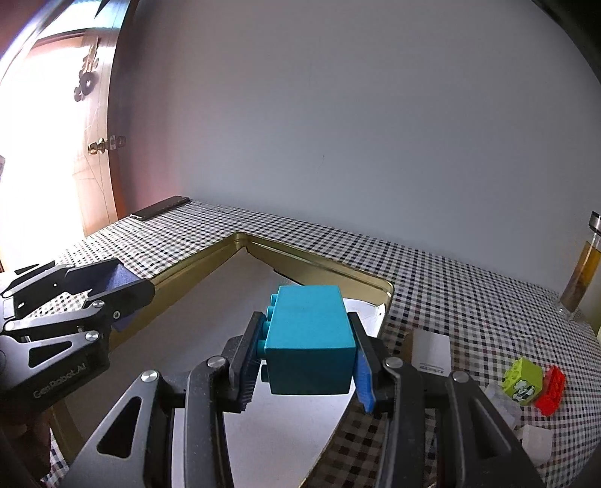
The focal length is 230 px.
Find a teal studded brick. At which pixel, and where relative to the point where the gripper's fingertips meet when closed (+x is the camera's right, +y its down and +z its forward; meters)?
(310, 342), offset (0.002, -0.002, -0.039)

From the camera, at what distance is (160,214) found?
18.65 inches

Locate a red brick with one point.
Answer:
[550,389]

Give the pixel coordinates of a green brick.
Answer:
[524, 379]

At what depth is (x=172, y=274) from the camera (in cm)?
21.1

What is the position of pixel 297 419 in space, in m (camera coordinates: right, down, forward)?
(-0.004, 0.114, 0.135)

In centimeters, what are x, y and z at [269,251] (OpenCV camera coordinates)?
(-4.1, -0.8, 28.0)

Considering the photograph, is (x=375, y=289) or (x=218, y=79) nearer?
(x=375, y=289)

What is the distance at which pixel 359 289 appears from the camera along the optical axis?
234mm

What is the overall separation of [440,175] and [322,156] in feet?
0.734

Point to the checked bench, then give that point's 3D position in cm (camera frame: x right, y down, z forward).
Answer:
[470,301], at (24.6, 6.3, 27.0)

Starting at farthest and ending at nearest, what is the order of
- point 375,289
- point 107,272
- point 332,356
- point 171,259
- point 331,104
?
1. point 331,104
2. point 171,259
3. point 375,289
4. point 107,272
5. point 332,356

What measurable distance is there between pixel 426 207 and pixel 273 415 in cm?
39.8

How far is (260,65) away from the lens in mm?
366

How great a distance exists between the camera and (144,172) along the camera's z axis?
66.4 centimetres

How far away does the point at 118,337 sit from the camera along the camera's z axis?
6.25 inches

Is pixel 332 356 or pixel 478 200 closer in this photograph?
pixel 332 356

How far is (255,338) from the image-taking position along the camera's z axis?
0.094 metres

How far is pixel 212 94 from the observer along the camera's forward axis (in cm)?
43.7

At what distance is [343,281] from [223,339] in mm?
135

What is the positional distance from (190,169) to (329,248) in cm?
47.3
